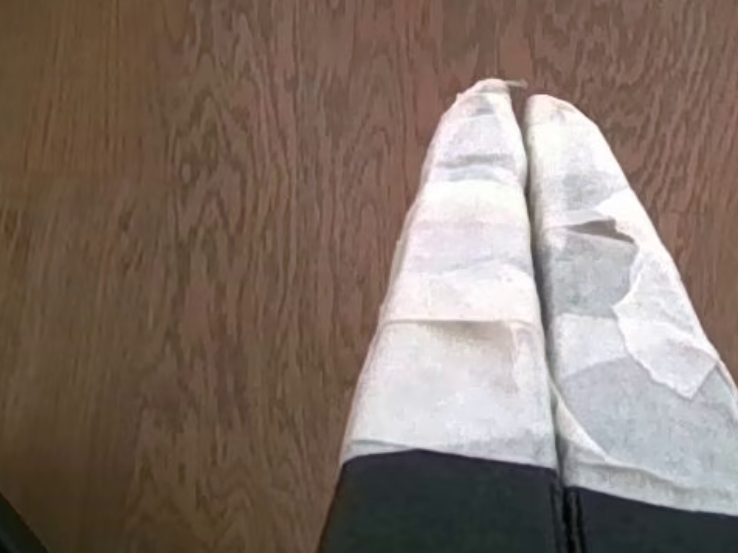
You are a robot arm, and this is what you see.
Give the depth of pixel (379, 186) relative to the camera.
0.712 m
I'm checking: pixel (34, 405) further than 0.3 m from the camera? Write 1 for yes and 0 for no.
1
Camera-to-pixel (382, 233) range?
0.713 m
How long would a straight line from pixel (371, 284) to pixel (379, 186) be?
0.069 m
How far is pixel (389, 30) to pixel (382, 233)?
0.152 m
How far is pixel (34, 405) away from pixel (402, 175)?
0.295 m
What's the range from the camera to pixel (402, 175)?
0.716 m
